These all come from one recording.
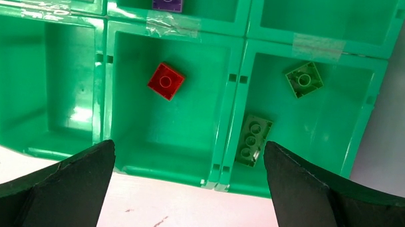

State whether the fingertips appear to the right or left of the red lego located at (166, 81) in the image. right
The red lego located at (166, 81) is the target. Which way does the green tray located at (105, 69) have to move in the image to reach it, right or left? right
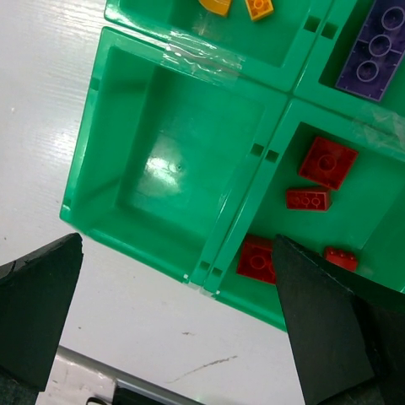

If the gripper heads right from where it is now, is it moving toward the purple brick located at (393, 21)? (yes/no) yes
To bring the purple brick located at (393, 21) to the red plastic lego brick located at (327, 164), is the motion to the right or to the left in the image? left
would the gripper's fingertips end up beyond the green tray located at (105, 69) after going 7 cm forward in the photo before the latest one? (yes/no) no
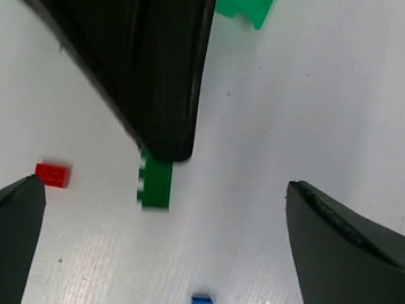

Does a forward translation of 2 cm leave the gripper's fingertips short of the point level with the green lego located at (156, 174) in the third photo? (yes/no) no
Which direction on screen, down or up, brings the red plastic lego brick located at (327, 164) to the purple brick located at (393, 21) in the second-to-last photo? up
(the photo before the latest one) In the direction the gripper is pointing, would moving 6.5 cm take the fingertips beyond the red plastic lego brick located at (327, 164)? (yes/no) no
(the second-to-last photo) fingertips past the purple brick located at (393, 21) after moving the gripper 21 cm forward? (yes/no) yes
